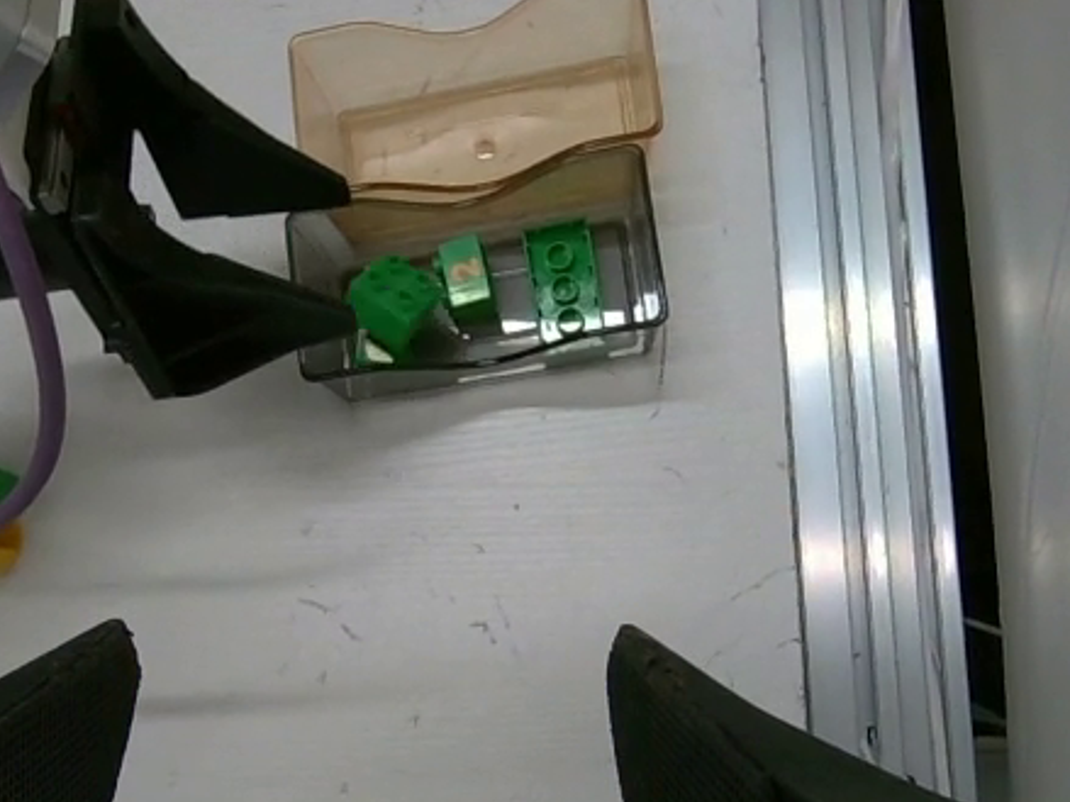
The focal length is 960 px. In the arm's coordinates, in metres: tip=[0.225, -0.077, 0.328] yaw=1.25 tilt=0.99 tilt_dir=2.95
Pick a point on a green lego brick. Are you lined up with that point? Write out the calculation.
Green lego brick: at (564, 266)
Going straight down, the gripper lands at: (527, 633)
Offset right in the image ≈ 0.019 m
Offset up in the image ≈ 0.176 m
Image right, in the arm's axes = (cos(yaw), sin(yaw)) = (cos(1.25), sin(1.25)) = (0.315, 0.949)
Image up, in the arm's axes = (-sin(yaw), cos(yaw)) = (-0.949, 0.315)
Move = offset right × image right + offset up × image up = 0.019 × (0.315, 0.949) + 0.176 × (-0.949, 0.315) = (-0.161, 0.073) m
Goal = tip + move = (0.225, -0.077) + (-0.161, 0.073) = (0.064, -0.004) m
Length of the move = √((-0.161)² + 0.073²) = 0.177 m
Lined up (within 0.02 m)? 0.177 ≥ 0.02, so no
